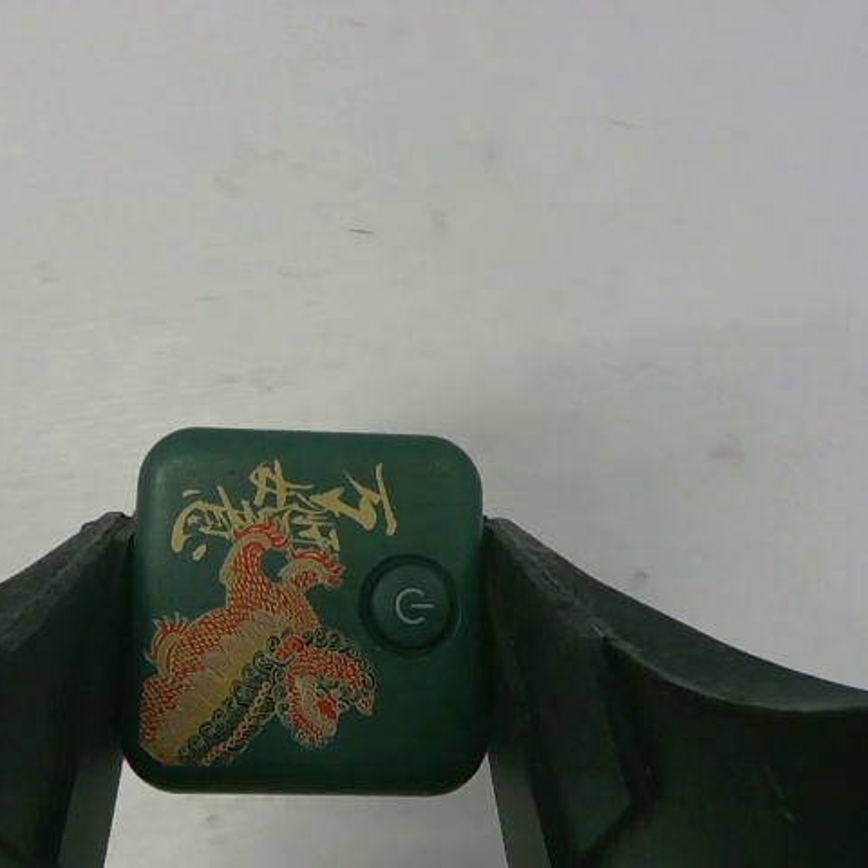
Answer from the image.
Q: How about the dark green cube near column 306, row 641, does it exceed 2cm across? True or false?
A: True.
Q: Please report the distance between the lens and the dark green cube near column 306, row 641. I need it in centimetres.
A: 11.7cm.
